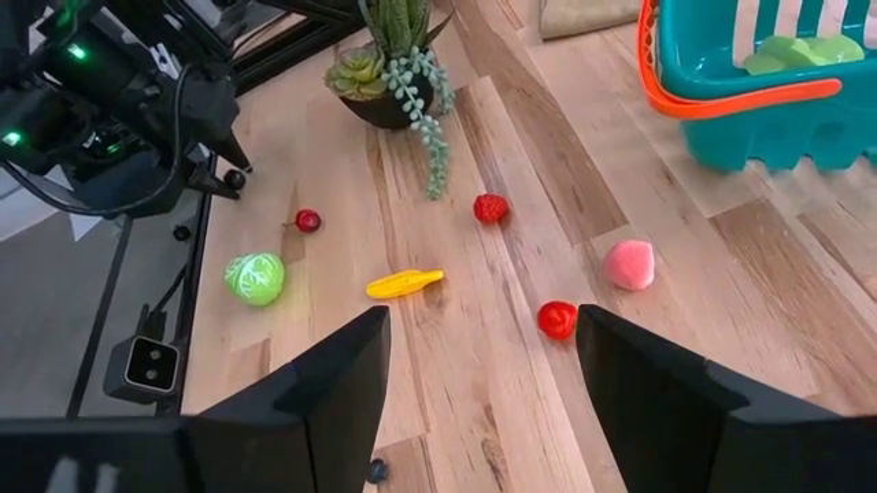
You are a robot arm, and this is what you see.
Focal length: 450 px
> what's the x/y/z offset of the small red berry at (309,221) from the fingertips in cm? camera axes: x right, y down, z forward
(-14.3, -4.4, 31.5)
